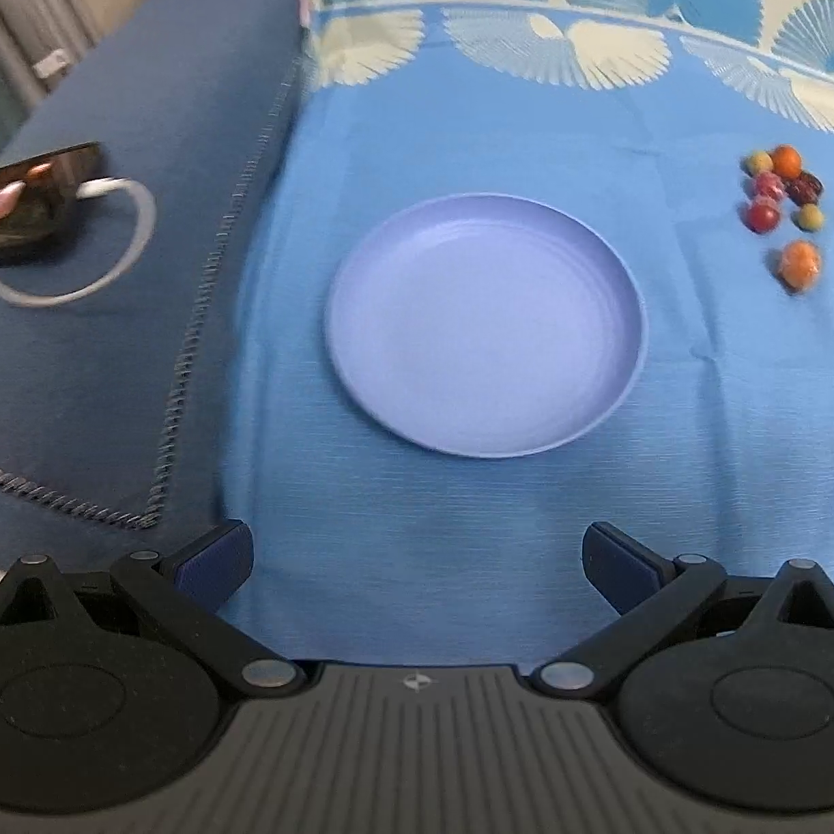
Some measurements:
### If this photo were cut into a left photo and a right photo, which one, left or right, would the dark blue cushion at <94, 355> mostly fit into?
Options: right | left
left

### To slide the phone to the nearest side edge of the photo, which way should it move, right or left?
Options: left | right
left

